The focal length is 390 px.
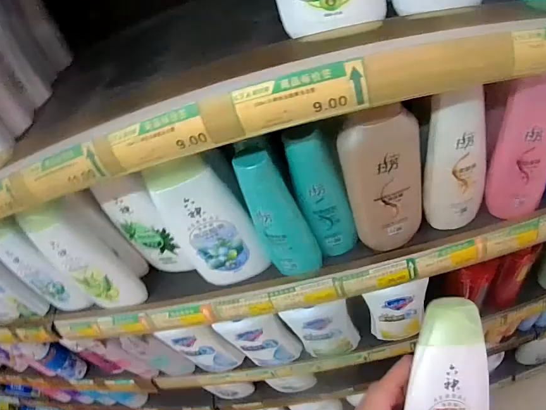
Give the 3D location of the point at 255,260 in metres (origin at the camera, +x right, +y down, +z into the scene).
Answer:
(-0.021, 0.065, 0.458)

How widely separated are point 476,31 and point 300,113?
13.4 centimetres

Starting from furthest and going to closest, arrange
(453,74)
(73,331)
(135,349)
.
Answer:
(135,349) → (73,331) → (453,74)

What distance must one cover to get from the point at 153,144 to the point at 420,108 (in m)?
0.230

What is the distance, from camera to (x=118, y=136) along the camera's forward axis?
0.877ft

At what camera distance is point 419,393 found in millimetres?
256

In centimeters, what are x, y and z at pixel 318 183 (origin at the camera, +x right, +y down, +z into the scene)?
(4.5, -2.1, 37.8)

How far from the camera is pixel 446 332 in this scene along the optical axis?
257 millimetres

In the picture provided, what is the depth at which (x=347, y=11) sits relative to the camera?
0.232m

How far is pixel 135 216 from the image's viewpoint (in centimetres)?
43.2

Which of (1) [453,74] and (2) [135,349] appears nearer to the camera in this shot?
(1) [453,74]

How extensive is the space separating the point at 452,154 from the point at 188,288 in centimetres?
35.9

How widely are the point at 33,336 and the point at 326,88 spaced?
0.637 meters

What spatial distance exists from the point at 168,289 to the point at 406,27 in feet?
1.397

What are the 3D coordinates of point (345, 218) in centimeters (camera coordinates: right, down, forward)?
(7.8, 1.5, 41.8)

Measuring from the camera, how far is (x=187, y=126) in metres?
0.263

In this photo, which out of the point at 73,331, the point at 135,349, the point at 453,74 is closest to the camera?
the point at 453,74

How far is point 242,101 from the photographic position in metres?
0.252

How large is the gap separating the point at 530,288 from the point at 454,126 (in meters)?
0.513

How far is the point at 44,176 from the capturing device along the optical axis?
28.7cm

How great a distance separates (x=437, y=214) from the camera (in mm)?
420
